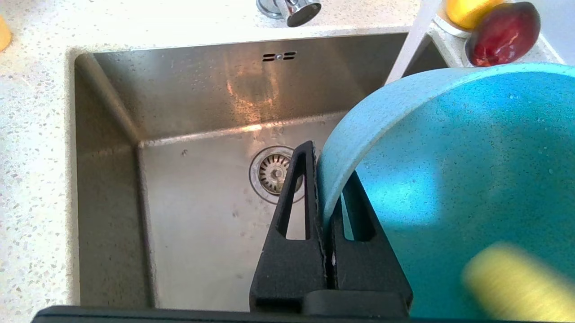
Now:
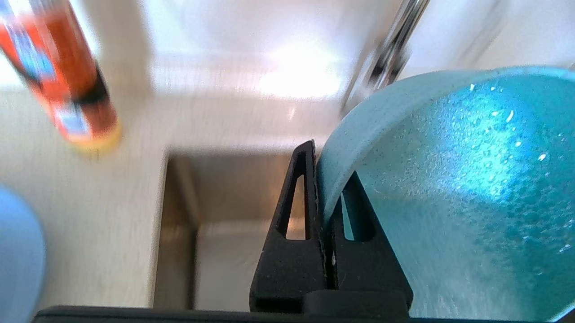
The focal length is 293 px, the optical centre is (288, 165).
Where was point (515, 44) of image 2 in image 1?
out of view
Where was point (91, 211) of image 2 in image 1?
out of view
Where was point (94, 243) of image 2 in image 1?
out of view
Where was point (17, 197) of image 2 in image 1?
out of view
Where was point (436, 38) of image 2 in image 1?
out of view
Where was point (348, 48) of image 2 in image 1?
out of view
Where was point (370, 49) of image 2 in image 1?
out of view
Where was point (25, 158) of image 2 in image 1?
out of view
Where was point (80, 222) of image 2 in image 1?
out of view
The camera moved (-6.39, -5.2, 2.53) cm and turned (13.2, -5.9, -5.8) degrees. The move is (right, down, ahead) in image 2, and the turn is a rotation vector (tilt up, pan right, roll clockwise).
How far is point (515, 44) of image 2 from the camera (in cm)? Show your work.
Same point in image 1: out of view, so can't triangulate
Depth ≈ 39.4 cm
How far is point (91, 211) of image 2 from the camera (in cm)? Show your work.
Same point in image 1: out of view, so can't triangulate
Depth ≈ 27.6 cm
